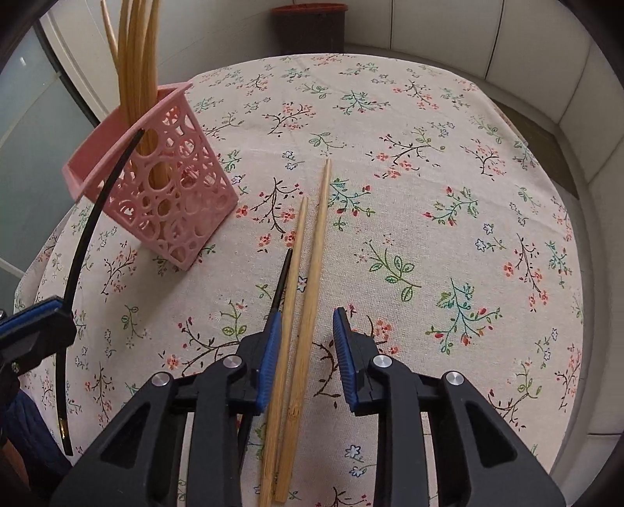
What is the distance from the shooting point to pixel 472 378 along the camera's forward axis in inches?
4.17

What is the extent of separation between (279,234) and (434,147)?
15.7 cm

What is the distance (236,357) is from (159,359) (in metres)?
0.10

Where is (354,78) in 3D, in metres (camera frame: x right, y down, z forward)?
(0.056, -0.213, 0.221)

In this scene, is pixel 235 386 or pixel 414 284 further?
pixel 414 284

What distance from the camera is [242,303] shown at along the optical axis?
143mm

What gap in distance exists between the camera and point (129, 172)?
84mm

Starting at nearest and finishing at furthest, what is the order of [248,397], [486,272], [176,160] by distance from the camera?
[248,397] < [176,160] < [486,272]

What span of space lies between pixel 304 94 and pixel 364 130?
9.0 cm

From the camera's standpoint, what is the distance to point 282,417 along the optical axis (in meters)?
0.11

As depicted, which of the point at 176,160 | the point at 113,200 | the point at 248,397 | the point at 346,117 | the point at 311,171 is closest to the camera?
the point at 248,397

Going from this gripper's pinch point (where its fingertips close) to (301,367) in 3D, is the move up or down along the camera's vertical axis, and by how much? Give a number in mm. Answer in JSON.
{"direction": "down", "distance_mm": 22}

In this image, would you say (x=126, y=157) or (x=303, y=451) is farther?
(x=303, y=451)

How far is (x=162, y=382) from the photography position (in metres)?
0.06

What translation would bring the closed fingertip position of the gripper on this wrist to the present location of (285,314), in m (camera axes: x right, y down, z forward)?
(-0.013, -0.005, 0.004)

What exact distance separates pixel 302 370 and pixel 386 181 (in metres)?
0.14

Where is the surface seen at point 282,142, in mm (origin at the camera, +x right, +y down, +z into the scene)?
(-22, -103, 196)

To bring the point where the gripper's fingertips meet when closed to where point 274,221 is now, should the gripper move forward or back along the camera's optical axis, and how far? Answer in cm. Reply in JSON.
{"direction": "forward", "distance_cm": 3.4}

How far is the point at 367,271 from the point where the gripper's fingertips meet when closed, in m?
0.05

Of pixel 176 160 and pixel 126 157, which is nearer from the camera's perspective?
pixel 126 157

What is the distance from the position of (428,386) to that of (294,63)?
1.230ft

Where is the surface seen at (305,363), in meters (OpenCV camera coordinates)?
(-0.001, 0.056, 0.121)

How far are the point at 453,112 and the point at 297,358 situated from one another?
282 mm

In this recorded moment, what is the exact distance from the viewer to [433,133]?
183 millimetres

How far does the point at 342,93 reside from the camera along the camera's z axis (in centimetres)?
21.4

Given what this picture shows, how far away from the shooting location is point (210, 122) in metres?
0.23

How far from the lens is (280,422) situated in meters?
0.11
